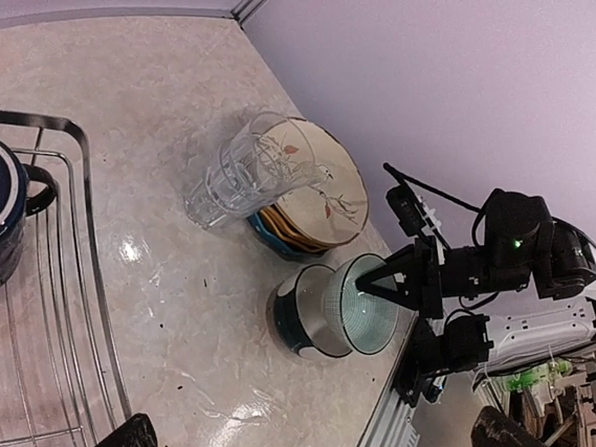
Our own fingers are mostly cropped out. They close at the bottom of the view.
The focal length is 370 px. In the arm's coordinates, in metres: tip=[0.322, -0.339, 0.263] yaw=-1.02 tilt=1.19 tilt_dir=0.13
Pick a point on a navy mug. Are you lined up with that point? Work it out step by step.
Navy mug: pixel (4, 204)
Where the gripper would land if it went straight down: (95, 432)
Offset right in the picture ≈ -0.113 m
Offset up in the picture ≈ 0.106 m
Picture right, in the arm's axes = (cos(yaw), sin(yaw)) = (cos(-1.02), sin(-1.02)) = (0.523, -0.852)
Picture up, in the arm's axes = (-sin(yaw), cos(yaw)) = (0.852, 0.523)
Move = offset right × picture right + offset up × picture up = -0.113 × (0.523, -0.852) + 0.106 × (0.852, 0.523) = (0.031, 0.152) m
Goal = tip + move = (0.322, -0.339) + (0.031, 0.152) = (0.353, -0.187) m
Distance to move = √(0.031² + 0.152²) = 0.155 m
Lined up (within 0.02 m)? 0.155 ≥ 0.02, so no
